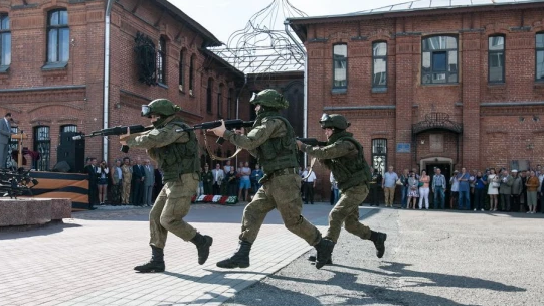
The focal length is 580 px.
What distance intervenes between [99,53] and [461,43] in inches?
588

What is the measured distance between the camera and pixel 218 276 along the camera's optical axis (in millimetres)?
6197

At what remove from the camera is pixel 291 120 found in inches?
1411

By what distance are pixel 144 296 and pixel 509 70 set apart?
22.9 m

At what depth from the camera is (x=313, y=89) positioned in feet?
87.1

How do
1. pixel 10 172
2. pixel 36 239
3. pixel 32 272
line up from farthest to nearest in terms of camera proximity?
pixel 10 172, pixel 36 239, pixel 32 272

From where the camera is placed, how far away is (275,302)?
501 cm

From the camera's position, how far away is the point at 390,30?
2568 cm

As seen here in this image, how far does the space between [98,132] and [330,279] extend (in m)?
3.17

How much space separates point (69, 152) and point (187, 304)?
13484 millimetres

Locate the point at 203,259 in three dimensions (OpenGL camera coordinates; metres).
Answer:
(-0.78, -1.21, -6.61)

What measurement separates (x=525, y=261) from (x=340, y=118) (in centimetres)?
321

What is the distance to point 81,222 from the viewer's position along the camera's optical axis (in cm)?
1313

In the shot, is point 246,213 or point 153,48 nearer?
point 246,213

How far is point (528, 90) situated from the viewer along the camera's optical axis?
2450 centimetres

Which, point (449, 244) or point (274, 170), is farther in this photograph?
point (449, 244)

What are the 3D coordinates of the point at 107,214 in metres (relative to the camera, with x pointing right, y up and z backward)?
(-4.43, -1.66, -15.52)

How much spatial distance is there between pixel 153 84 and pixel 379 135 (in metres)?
10.0

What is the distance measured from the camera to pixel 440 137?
986 inches

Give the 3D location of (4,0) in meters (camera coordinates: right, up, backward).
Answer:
(-9.96, 5.68, -21.40)

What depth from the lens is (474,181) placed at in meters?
22.7

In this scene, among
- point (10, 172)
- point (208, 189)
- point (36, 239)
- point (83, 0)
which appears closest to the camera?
point (36, 239)
